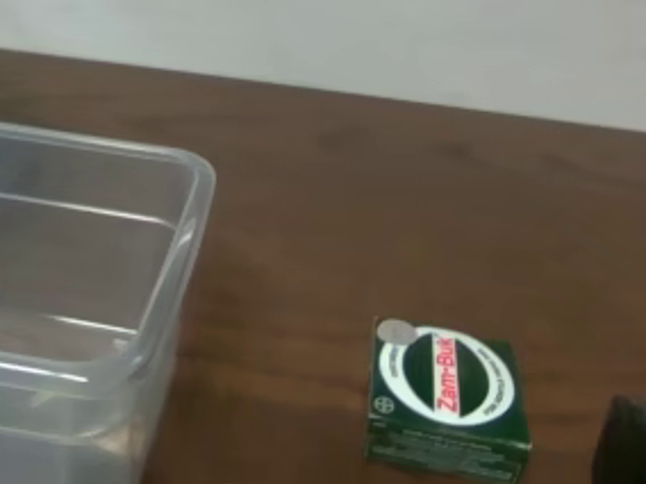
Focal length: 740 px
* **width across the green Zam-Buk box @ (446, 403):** 6 cm
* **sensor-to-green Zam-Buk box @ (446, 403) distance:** 29 cm
